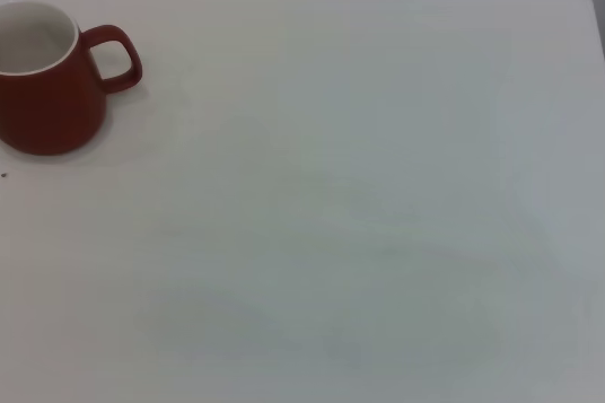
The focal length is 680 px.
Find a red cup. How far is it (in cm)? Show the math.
Position in the image: (47, 87)
Edge pixels: (65, 14), (65, 151)
Span in pixels = 151 - 14 = 137 px
True span ≈ 10.2 cm
Distance from the camera = focal length · true span / span in pixels = 680 · 10.2 / 137 = 50.6 cm
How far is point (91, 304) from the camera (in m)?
0.496
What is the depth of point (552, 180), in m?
0.583
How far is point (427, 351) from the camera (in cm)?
49.8
